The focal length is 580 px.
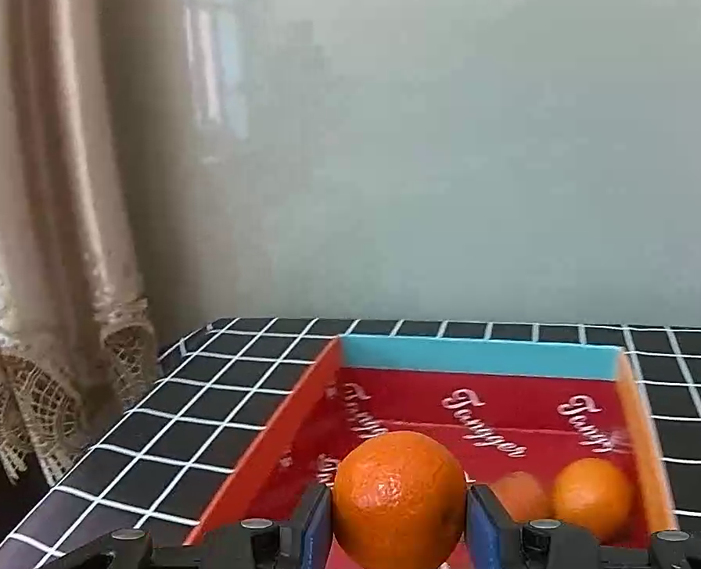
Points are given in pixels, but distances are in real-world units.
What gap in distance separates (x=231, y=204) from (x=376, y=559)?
1.610 ft

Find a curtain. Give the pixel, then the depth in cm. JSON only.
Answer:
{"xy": [33, 172], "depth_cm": 50.2}

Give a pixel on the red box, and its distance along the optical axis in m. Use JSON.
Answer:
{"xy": [483, 357], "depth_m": 0.329}

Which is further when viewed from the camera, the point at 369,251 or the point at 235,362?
the point at 369,251

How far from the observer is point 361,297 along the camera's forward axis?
1.869ft

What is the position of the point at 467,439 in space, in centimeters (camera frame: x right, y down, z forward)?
(6.9, 9.1, 33.1)

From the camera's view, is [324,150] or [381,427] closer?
[381,427]

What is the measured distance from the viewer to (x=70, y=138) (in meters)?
0.51

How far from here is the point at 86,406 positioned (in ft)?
1.82

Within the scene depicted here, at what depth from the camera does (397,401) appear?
0.35 m

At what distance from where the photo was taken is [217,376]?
44.4 cm

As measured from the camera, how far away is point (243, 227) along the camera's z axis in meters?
0.58

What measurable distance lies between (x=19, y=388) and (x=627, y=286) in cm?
58.8

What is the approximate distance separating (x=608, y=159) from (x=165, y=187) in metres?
0.43

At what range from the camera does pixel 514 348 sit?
1.054 ft

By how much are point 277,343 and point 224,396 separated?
3.64 inches

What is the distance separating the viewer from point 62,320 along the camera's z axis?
21.01 inches

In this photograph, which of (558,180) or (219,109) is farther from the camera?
(219,109)

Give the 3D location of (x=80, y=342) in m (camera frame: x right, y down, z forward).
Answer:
(-0.279, 0.053, 0.556)
